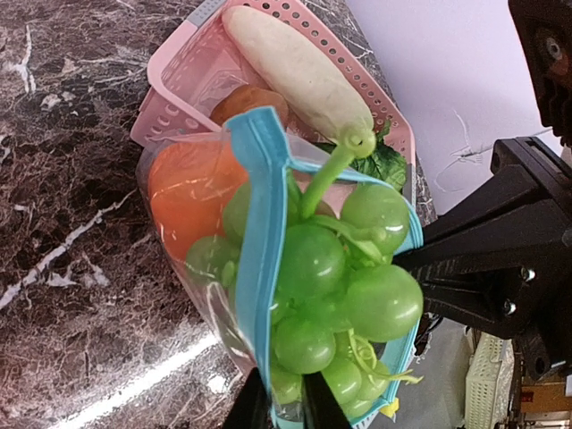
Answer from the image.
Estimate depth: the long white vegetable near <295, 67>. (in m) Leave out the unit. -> 0.264
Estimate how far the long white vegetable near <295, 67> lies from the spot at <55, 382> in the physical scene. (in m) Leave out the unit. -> 0.320
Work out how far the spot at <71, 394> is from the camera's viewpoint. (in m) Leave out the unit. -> 0.147
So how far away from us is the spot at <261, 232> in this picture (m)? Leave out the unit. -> 0.072
